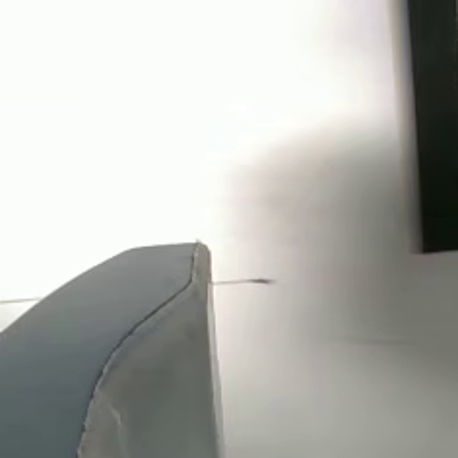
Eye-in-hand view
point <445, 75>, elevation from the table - 0.0 cm
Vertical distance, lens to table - 22.4 cm
